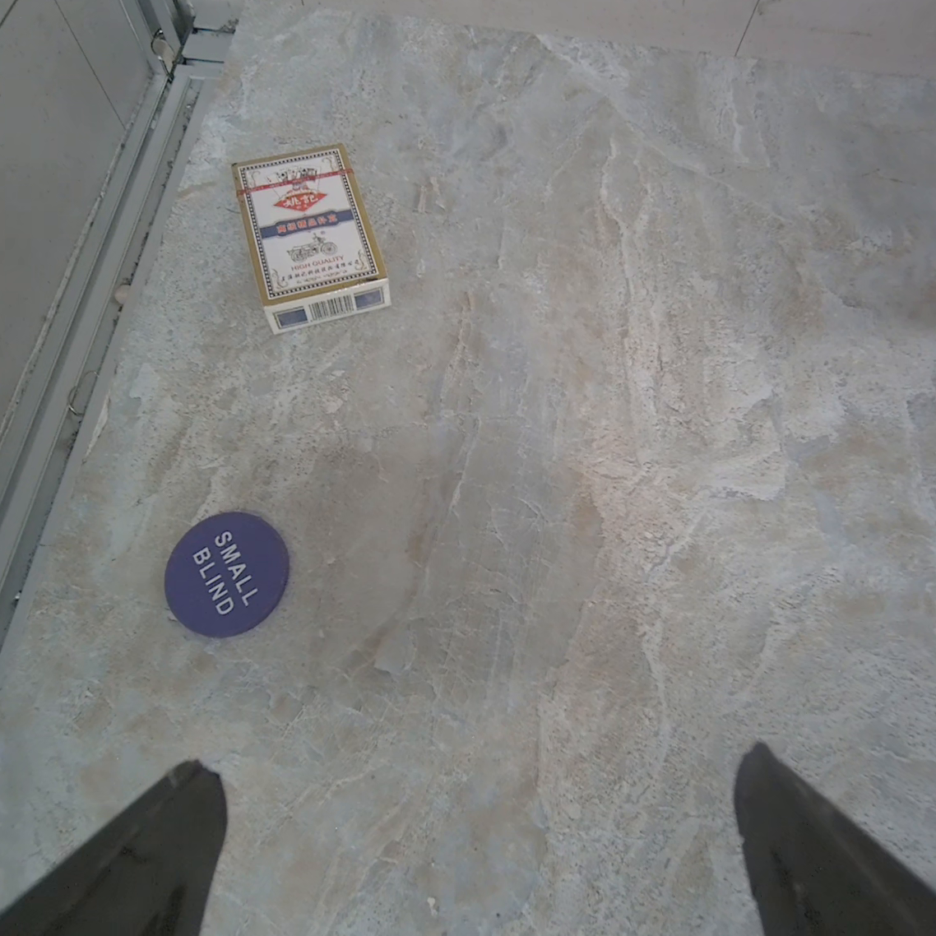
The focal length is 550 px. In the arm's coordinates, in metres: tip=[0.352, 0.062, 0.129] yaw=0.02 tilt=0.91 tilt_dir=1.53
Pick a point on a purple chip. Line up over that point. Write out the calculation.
Purple chip: at (226, 572)
Spot straight below the gripper: (461, 761)
Offset right in the picture ≈ -0.094 m
Offset up in the picture ≈ 0.063 m
Picture right, in the arm's axes = (cos(yaw), sin(yaw)) = (cos(0.02), sin(0.02)) = (1.000, 0.020)
Picture up, in the arm's axes = (-sin(yaw), cos(yaw)) = (-0.020, 1.000)
Move = offset right × picture right + offset up × picture up = -0.094 × (1.000, 0.020) + 0.063 × (-0.020, 1.000) = (-0.095, 0.061) m
Goal = tip + move = (0.352, 0.062) + (-0.095, 0.061) = (0.257, 0.123) m
Distance to move = √((-0.095)² + 0.061²) = 0.113 m
Lined up already (within 0.02 m)? 0.113 ≥ 0.02, so no
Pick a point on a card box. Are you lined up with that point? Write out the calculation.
Card box: at (310, 239)
Spot straight below the gripper: (461, 761)
Offset right in the picture ≈ -0.076 m
Offset up in the picture ≈ 0.211 m
Picture right, in the arm's axes = (cos(yaw), sin(yaw)) = (cos(0.02), sin(0.02)) = (1.000, 0.020)
Picture up, in the arm's axes = (-sin(yaw), cos(yaw)) = (-0.020, 1.000)
Move = offset right × picture right + offset up × picture up = -0.076 × (1.000, 0.020) + 0.211 × (-0.020, 1.000) = (-0.080, 0.209) m
Goal = tip + move = (0.352, 0.062) + (-0.080, 0.209) = (0.272, 0.271) m
Distance to move = √((-0.080)² + 0.209²) = 0.224 m
Lined up (within 0.02 m)? 0.224 ≥ 0.02, so no
